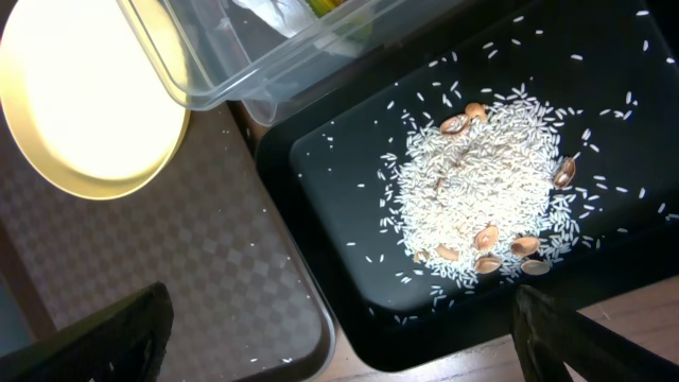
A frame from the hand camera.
Is the camera more than 95mm away from pixel (408, 29)?
1: Yes
2: No
-> 1
In terms of distance from the camera, by what margin does pixel (53, 196) exceed pixel (429, 253)?
1: 148mm
2: 72mm
-> 2
ok so pixel (131, 349) and pixel (307, 301), which one is further away from the camera in this shot
1: pixel (307, 301)
2: pixel (131, 349)
-> 1
